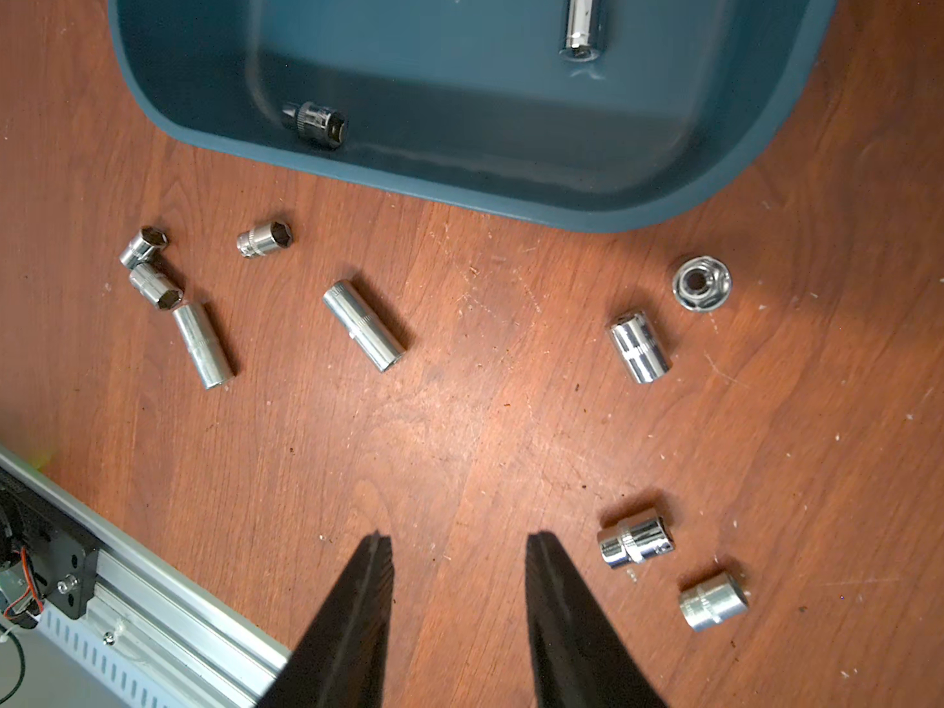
Operator: To reach the slim socket located at 192,319, does the chrome socket located at 635,539 need to go left or right, judging by the image?
(A) left
(B) right
Robot: A
Operator: Toward the chrome socket located at 635,539 in the image: is the slim socket located at 192,319 moved up or down?
(A) up
(B) down
Robot: B
